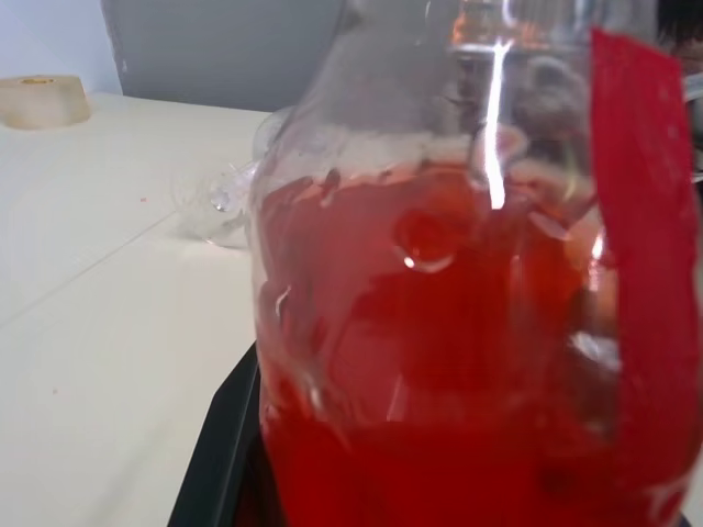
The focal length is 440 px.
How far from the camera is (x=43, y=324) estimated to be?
235 millimetres

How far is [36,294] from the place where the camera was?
257 mm

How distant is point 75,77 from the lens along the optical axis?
22.90 inches

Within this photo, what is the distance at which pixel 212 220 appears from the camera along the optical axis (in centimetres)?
32.1

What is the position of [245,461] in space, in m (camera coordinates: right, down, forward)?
(-0.015, 0.028, 0.062)

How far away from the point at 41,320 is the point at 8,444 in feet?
0.28

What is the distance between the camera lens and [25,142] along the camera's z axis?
497 millimetres

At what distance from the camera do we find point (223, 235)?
31.1cm

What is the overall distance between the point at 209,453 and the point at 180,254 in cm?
25.7

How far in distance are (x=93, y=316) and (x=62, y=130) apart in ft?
1.42

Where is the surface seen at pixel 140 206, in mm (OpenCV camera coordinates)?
(-176, -50, 355)

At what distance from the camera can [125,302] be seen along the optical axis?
0.25 meters

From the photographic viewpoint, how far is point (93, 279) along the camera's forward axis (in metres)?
0.27

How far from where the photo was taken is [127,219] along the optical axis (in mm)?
337

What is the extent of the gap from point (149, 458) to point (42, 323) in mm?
122

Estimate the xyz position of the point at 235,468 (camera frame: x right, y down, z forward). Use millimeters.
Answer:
(-17, 29, 60)
